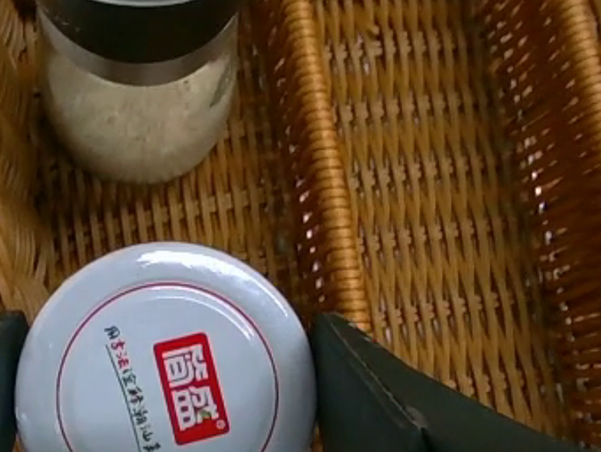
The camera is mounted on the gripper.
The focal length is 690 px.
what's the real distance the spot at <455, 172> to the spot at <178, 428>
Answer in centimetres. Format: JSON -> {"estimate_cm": 16.5}
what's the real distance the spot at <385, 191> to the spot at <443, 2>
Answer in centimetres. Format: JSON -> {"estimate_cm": 7.8}
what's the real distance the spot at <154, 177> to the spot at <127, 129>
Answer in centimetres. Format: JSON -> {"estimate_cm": 3.2}
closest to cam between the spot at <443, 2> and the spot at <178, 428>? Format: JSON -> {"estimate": "spot at <178, 428>"}
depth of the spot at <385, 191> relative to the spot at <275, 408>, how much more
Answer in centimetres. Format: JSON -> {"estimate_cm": 12.1}
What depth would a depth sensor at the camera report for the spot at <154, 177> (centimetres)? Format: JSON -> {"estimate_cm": 22.4}
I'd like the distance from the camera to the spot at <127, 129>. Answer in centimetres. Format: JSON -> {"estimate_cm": 19.4}
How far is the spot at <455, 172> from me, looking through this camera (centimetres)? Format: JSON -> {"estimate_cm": 26.1}
